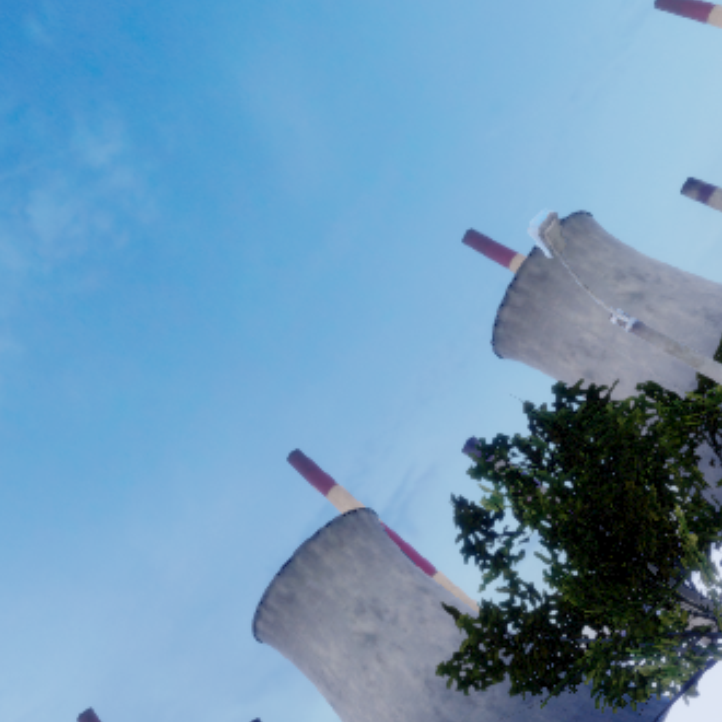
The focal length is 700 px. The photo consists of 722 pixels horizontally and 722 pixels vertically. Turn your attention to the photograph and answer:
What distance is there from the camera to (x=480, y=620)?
16.7 m

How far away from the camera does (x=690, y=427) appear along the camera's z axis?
1595 cm

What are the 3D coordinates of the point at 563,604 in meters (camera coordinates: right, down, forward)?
(4.81, 5.81, 16.97)

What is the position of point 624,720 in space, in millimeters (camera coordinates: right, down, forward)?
(28032, 38311, 76377)

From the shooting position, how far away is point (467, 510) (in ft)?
61.0

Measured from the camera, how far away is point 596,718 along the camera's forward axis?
76.7 meters

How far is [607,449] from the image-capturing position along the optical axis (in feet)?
51.1

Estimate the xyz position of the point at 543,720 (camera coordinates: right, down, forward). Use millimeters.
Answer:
(19679, 38827, 77046)

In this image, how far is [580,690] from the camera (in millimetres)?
80732

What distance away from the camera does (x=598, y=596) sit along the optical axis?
13197 mm

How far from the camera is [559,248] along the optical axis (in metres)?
11.8

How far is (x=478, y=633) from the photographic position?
16.6 m
